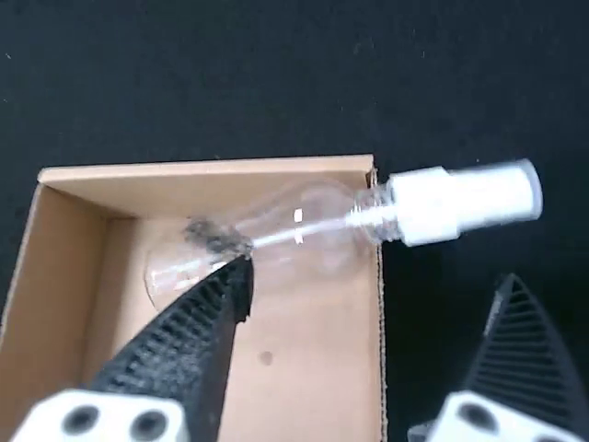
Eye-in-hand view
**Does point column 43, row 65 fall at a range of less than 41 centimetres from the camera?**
yes

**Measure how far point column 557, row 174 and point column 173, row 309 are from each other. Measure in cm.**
It's about 17.7 centimetres.

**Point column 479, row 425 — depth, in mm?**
Depth: 80 millimetres.

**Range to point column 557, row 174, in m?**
About 0.189 metres from the camera.

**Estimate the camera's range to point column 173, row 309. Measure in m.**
I'd say 0.103 metres.

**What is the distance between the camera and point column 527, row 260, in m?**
That's 0.182 metres.

